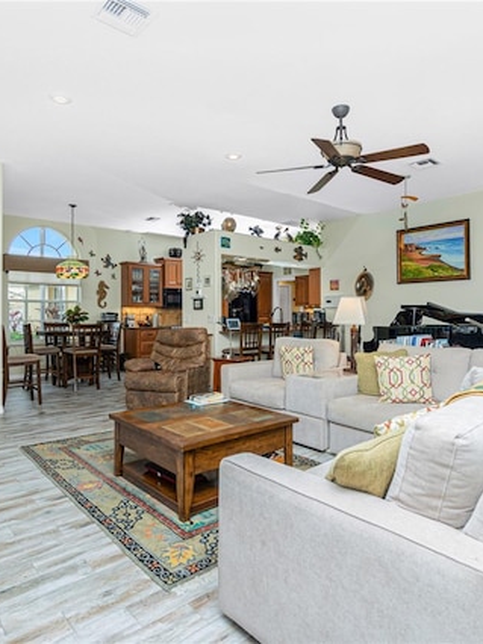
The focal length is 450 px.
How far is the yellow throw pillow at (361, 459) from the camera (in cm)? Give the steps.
Endpoints: (399, 428), (380, 498)
Physical span: about 21.2 cm
Span in pixels = sqrt((399 - 380)^2 + (498 - 428)^2) = 73 px
Distance = focal length * physical span / span in pixels = 450 * 21.2 / 73 = 130.7 cm
